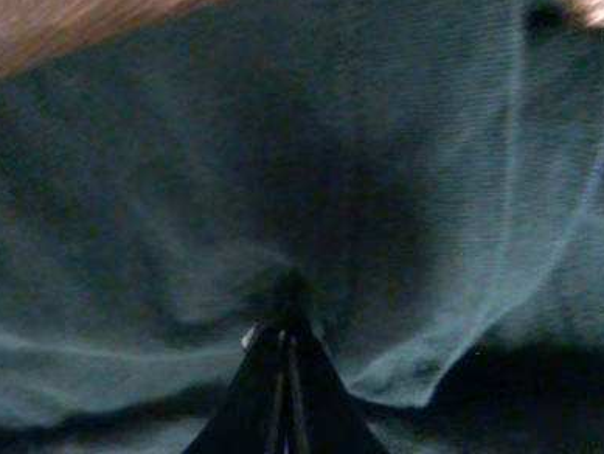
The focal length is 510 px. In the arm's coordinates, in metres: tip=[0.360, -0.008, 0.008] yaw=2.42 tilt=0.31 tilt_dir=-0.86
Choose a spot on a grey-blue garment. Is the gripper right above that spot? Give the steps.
Grey-blue garment: at (367, 136)
Going straight down, the gripper lands at: (301, 317)
Gap right in the picture ≈ 0.011 m
Gap up in the picture ≈ 0.040 m
Picture right, in the arm's axes = (cos(yaw), sin(yaw)) = (cos(2.42), sin(2.42)) = (-0.751, 0.661)
Picture up, in the arm's axes = (-sin(yaw), cos(yaw)) = (-0.661, -0.751)
Move = gap right × picture right + gap up × picture up = 0.011 × (-0.751, 0.661) + 0.040 × (-0.661, -0.751) = (-0.035, -0.023) m
Target = tip + move = (0.360, -0.008) + (-0.035, -0.023) = (0.325, -0.031) m
Length of the move = √((-0.035)² + (-0.023)²) = 0.042 m
Lined up (within 0.02 m)? 0.042 ≥ 0.02, so no
